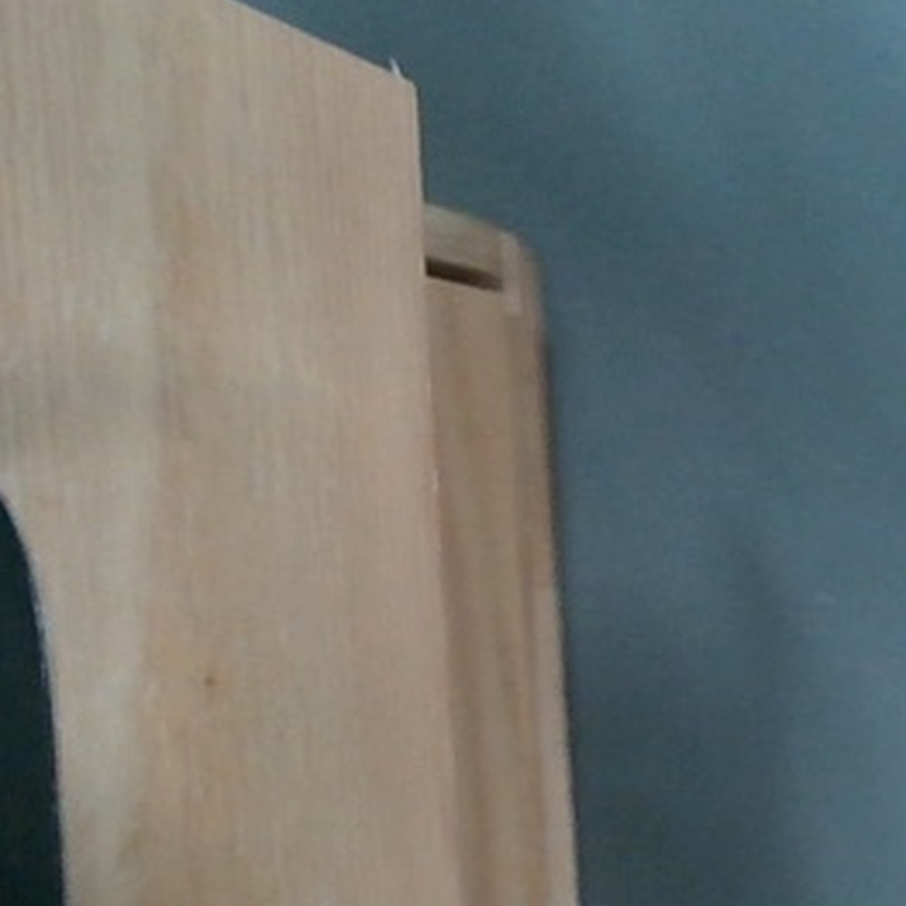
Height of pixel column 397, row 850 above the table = 17.1 cm
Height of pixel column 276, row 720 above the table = 19.3 cm
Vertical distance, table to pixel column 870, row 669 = 0.0 cm
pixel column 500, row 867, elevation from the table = 3.8 cm
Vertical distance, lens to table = 33.5 cm
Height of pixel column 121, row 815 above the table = 22.0 cm
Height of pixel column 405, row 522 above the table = 16.2 cm
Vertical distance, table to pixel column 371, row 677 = 17.3 cm
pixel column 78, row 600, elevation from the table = 22.3 cm
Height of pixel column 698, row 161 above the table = 0.0 cm
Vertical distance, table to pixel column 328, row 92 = 17.2 cm
